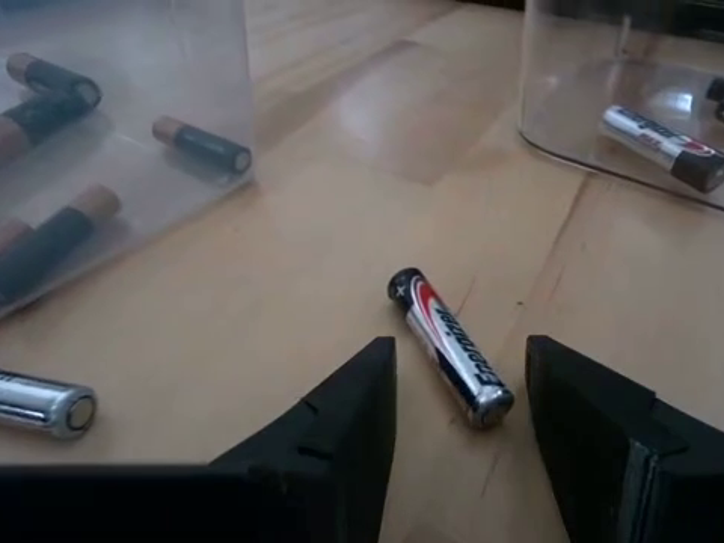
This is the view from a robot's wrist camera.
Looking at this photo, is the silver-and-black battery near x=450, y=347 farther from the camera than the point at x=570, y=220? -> No
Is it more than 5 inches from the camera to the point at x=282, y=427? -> No
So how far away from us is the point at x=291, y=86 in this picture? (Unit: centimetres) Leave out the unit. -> 24.8
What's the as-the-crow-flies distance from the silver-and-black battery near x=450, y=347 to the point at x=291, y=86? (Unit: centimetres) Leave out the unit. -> 18.5
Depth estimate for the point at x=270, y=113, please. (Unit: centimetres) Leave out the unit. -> 22.4
